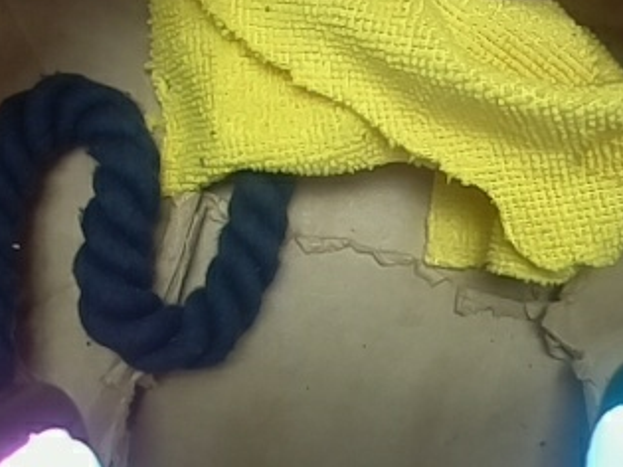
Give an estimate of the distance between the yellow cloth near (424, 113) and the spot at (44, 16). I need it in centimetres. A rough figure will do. 12 cm
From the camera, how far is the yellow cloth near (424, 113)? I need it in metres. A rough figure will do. 0.15 m
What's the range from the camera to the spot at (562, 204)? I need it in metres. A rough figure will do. 0.15 m
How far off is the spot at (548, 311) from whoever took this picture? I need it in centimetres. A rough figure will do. 17 cm
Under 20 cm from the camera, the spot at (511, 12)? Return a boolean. True
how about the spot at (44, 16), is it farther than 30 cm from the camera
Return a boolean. False
